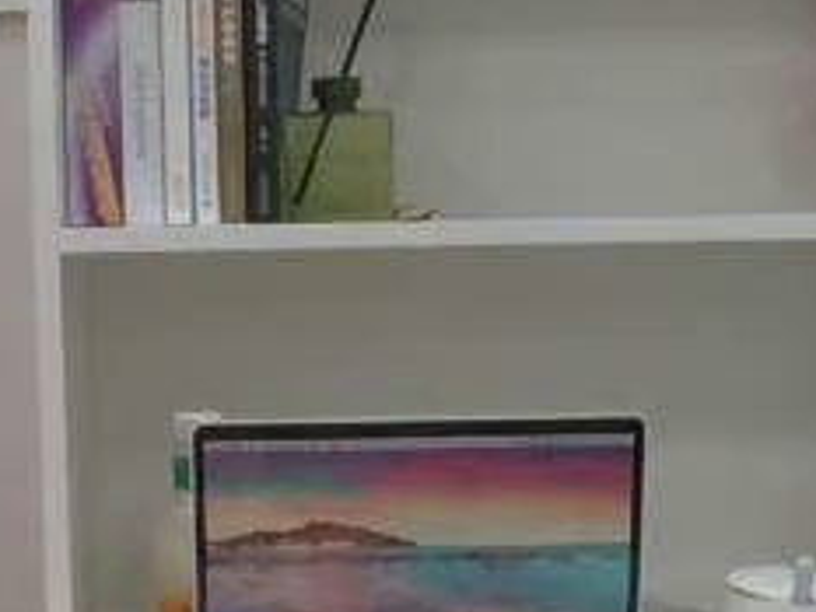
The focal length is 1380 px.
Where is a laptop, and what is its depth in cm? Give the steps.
Position in the image: (418, 585)
Endpoints: (199, 601), (637, 595)
Span in pixels = √((637 - 199)² + (601 - 595)²) = 438 px
True span ≈ 29.5 cm
Depth = focal length × true span / span in pixels = 1380 × 29.5 / 438 = 92.9 cm
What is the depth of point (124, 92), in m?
1.038
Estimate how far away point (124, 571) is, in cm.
125.0
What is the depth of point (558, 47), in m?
1.222
